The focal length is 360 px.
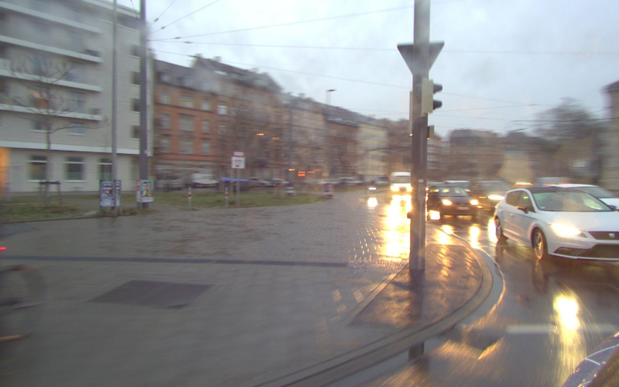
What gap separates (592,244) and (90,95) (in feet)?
131

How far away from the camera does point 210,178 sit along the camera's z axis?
2245 inches

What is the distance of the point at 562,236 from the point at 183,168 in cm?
5752

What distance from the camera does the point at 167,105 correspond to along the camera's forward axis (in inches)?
2188

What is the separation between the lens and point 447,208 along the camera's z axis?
15.9 meters

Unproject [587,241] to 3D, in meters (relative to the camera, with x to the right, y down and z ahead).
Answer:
(5.00, 0.83, 6.51)

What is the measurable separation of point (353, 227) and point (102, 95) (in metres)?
34.7

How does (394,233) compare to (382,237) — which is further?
(394,233)

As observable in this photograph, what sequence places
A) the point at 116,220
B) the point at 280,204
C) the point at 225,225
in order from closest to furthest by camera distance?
the point at 225,225 → the point at 116,220 → the point at 280,204

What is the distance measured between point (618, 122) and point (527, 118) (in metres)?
22.4

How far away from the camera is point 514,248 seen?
854 cm

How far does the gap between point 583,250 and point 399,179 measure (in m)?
29.2

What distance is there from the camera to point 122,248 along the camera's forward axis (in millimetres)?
7304

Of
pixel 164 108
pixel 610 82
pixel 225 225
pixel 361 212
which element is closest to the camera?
pixel 225 225

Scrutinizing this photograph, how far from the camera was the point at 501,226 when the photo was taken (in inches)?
391

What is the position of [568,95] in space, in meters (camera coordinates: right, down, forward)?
(50.23, -18.34, 69.19)

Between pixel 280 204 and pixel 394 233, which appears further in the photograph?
pixel 280 204

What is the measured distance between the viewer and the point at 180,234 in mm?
9074

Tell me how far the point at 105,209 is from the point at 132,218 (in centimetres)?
386

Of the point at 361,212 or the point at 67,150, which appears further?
the point at 67,150

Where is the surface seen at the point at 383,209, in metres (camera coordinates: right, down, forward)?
(3.82, 0.79, 18.63)

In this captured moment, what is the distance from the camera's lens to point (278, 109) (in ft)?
238

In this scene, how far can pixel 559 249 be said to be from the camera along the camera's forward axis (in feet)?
22.4
